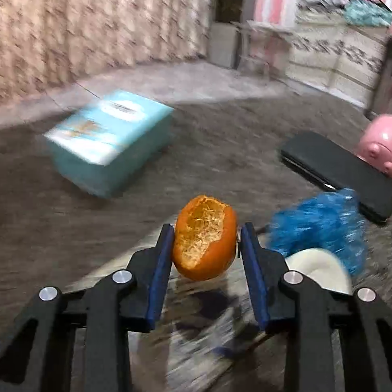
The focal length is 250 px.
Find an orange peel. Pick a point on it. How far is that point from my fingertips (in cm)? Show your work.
Where the fingertips would meet: at (205, 234), depth ≈ 13.1 cm
Orange peel: at (205, 243), depth ≈ 10.3 cm
Ahead = object depth − fingertip depth = 10.3 − 13.1 = -2.8 cm
Right of the fingertips ≈ 0.0 cm
Down from the fingertips ≈ -0.3 cm
Straight-line distance = √(ahead² + right² + down²) = √((-2.8)² + 0.0² + (-0.3)²) = 2.8 cm
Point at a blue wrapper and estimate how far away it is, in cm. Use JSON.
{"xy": [320, 232], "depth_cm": 15.0}
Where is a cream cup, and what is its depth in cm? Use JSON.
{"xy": [318, 268], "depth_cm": 13.2}
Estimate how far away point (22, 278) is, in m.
0.13
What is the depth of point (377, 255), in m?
0.18
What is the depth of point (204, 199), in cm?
12.3
